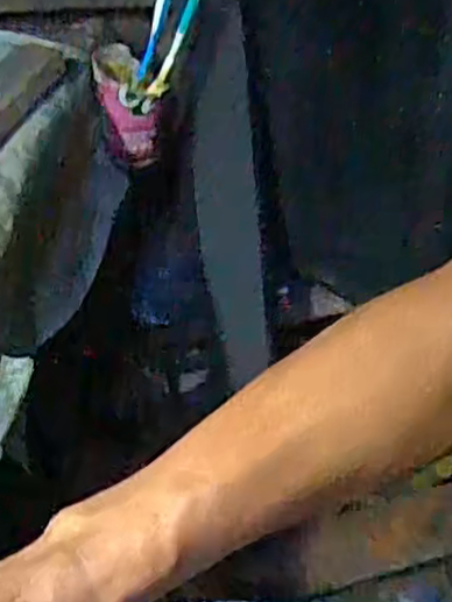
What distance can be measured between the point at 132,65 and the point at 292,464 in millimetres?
532

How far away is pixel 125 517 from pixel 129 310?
29.80 inches

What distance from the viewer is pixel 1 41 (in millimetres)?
762

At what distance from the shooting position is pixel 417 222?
95.3 centimetres

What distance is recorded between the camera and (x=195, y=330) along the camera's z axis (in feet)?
3.765

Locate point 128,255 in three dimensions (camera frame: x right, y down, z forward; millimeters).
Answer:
(-123, -58, 1052)

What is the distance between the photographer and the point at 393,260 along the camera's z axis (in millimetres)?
985

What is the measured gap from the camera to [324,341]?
1.316 ft

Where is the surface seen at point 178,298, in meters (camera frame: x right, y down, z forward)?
(-0.063, -0.003, 1.114)

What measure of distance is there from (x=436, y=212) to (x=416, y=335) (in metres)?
0.581

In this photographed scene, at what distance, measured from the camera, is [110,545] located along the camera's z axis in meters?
0.347

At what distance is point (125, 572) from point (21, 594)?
0.137ft

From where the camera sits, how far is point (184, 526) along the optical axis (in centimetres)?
35.4

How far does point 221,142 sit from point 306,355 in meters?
0.581

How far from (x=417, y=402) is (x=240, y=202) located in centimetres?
66.8

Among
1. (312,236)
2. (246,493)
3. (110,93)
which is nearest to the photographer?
(246,493)

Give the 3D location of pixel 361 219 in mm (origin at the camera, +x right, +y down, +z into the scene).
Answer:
(153, -93, 949)

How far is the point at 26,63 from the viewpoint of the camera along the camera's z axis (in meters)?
0.764

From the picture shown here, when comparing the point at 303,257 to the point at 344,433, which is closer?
the point at 344,433

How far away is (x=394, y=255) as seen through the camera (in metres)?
0.981

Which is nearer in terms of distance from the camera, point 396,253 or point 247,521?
point 247,521

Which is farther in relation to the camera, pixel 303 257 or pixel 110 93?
pixel 303 257

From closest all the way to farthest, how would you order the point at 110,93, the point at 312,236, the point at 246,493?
the point at 246,493 < the point at 110,93 < the point at 312,236
